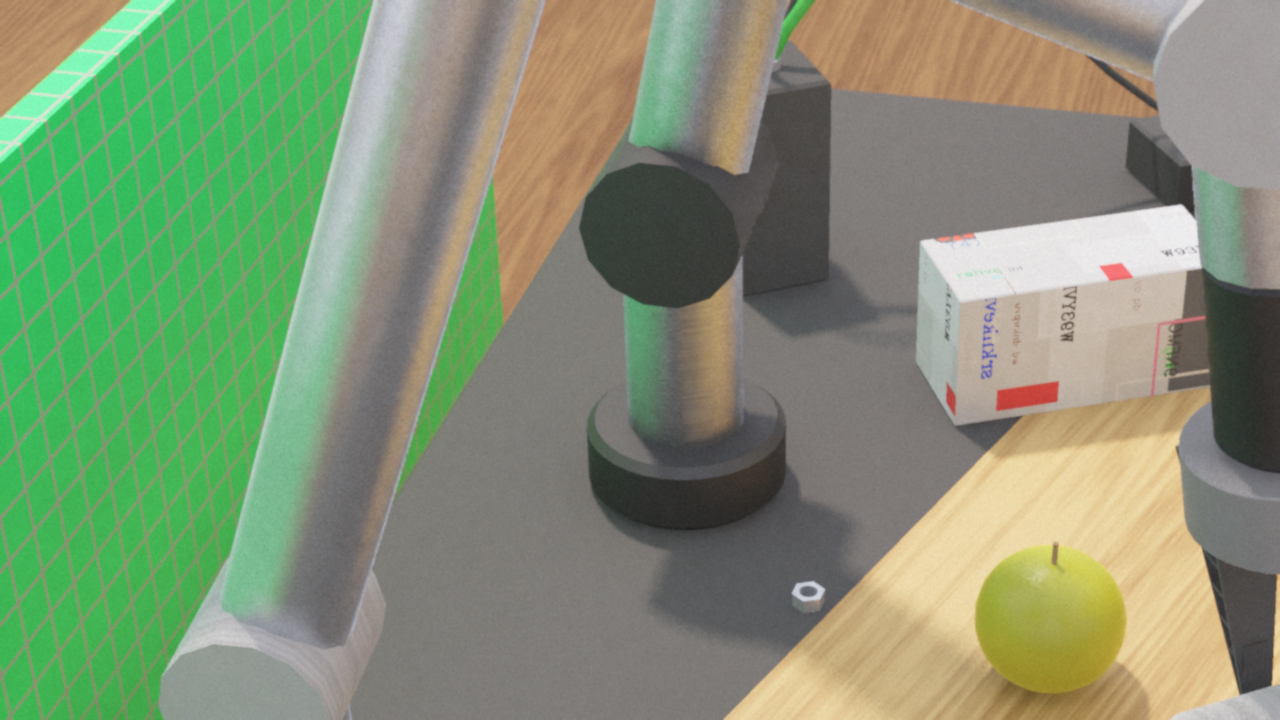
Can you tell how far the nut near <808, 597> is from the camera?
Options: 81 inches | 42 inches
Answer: 42 inches
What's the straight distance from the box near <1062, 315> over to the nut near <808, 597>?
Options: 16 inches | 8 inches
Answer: 8 inches
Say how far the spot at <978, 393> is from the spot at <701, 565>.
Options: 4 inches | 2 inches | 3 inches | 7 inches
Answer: 7 inches
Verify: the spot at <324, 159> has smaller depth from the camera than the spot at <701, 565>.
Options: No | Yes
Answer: No
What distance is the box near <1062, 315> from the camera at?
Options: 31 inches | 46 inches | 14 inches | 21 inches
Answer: 46 inches
